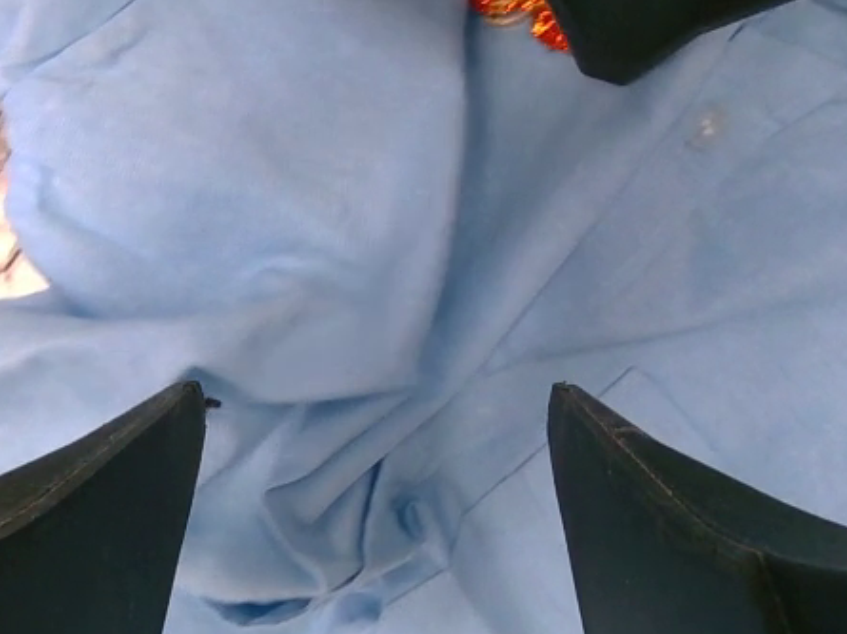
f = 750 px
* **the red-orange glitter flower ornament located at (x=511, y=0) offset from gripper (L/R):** right: 3.5 cm
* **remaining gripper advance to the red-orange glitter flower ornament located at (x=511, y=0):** 11.3 cm
